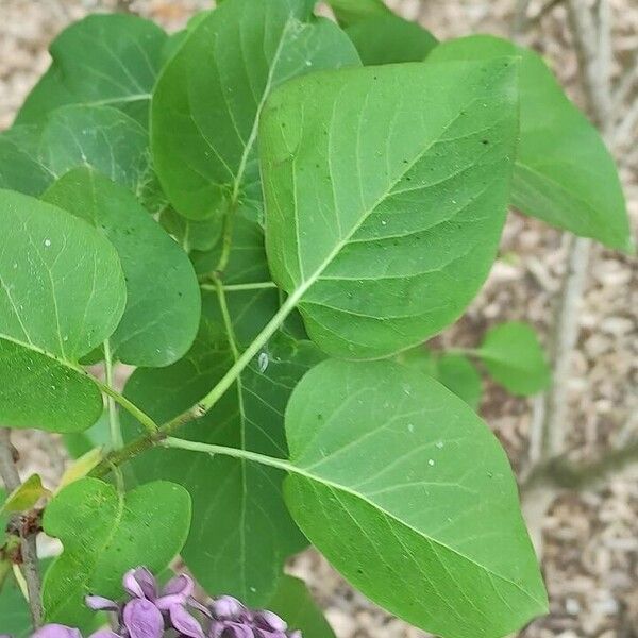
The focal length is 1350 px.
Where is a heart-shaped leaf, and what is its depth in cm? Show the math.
Position in the image: (222, 483)
Edge pixels: (229, 294), (244, 600)
Apparent size = sqrt((244 - 229)^2 + (600 - 294)^2) = 306 px
True size ≈ 8.5 cm
Distance = focal length * true size / apparent size = 1350 * 8.5 / 306 = 37.5 cm
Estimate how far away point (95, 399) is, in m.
0.309
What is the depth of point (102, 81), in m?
0.441
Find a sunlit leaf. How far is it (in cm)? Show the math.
Position in the image: (387, 197)
Edge pixels: (328, 352), (436, 65)
Apparent size = sqrt((436 - 328)^2 + (352 - 65)^2) = 307 px
True size ≈ 7.2 cm
Distance = focal length * true size / apparent size = 1350 * 7.2 / 307 = 31.7 cm
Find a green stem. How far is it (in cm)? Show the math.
Position in the image: (205, 400)
Edge pixels: (90, 474), (309, 285)
Apparent size = sqrt((309 - 90)^2 + (474 - 285)^2) = 289 px
True size ≈ 6.9 cm
Distance = focal length * true size / apparent size = 1350 * 6.9 / 289 = 32.2 cm
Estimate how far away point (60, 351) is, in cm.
30.7
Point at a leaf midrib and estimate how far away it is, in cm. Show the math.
Position in the image: (401, 522)
Edge pixels: (284, 460), (546, 605)
Apparent size = sqrt((546 - 284)^2 + (605 - 460)^2) = 299 px
True size ≈ 7.2 cm
Distance = focal length * true size / apparent size = 1350 * 7.2 / 299 = 32.5 cm
